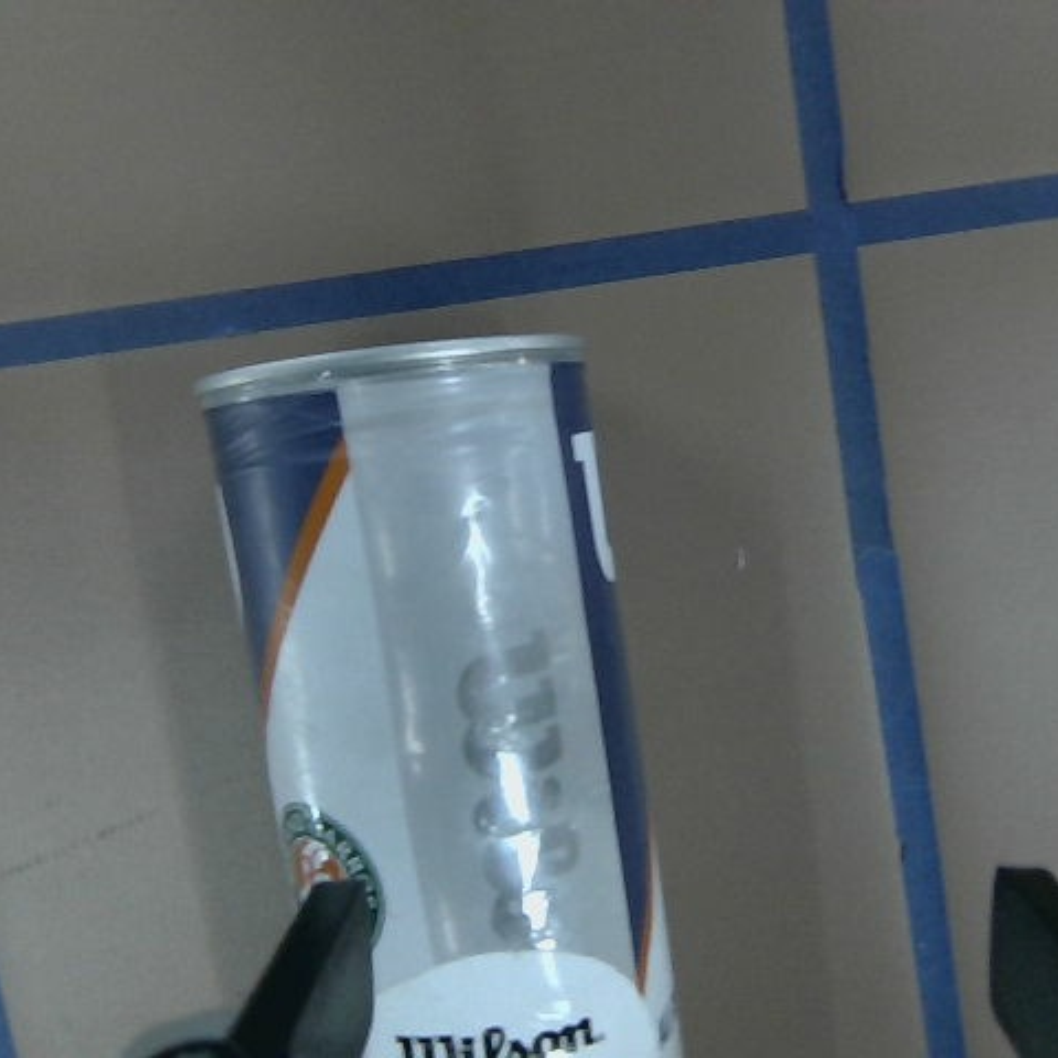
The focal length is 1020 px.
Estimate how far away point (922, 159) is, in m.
0.235
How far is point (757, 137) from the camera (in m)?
0.234
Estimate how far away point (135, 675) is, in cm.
24.6
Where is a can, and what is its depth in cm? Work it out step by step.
Pixel: (424, 567)
Opposite edges: (265, 741), (627, 686)
Span in the image = √((627 - 265)² + (741 - 686)²) = 366 px
True span ≈ 6.6 cm
Depth = focal length · true span / span in the image = 1020 · 6.6 / 366 = 18.4 cm
